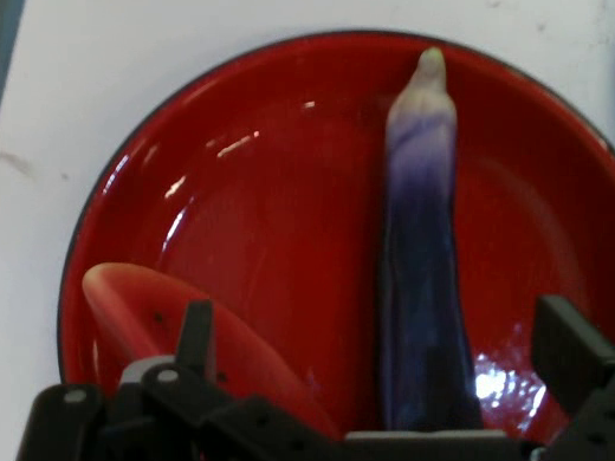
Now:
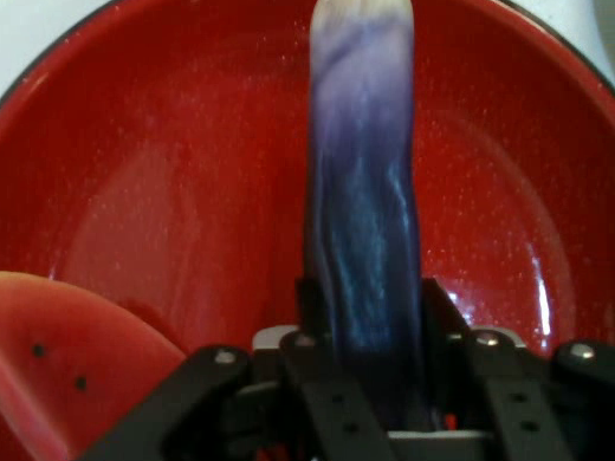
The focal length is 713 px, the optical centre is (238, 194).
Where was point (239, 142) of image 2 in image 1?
[317, 172]
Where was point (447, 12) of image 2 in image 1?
[492, 83]
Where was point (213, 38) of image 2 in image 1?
[305, 90]
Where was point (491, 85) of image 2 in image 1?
[525, 143]
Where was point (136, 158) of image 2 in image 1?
[235, 178]
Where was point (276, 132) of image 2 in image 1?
[348, 167]
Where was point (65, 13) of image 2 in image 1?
[192, 64]
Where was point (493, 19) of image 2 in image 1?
[528, 90]
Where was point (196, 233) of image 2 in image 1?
[276, 240]
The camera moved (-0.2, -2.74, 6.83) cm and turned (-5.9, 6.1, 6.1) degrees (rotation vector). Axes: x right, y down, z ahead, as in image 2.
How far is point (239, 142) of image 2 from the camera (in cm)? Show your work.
Match in image 1: (317, 172)
Lens distortion: small
With the camera's turn undone = (317, 172) rotated by (5.9, -6.1, -6.1) degrees = (235, 94)
Shift in y = 94 - 142 = -48 px
Pixels from centre = 94 - 194 = -100 px
Depth = (focal length × move down - pixels from centre × move ahead) / shift = (713 × (-2.74) - (-100) × 6.83) / (-48) = (-1953.62 - (-683)) / (-48) = -1270.62 / (-48) = 26.5 cm
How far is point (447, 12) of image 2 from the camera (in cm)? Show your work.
Match in image 1: (492, 83)
Lens distortion: small
With the camera's turn undone = (492, 83) rotated by (5.9, -6.1, -6.1) degrees = (397, -11)
Shift in x = 397 - 447 = -50 px
Pixels from centre = 397 - 238 = 159 px
Depth = (focal length × move right - pixels from centre × move ahead) / shift = (713 × (-0.2) - 159 × 6.83) / (-50) = (-142.6 - 1085.97) / (-50) = -1228.57 / (-50) = 24.6 cm
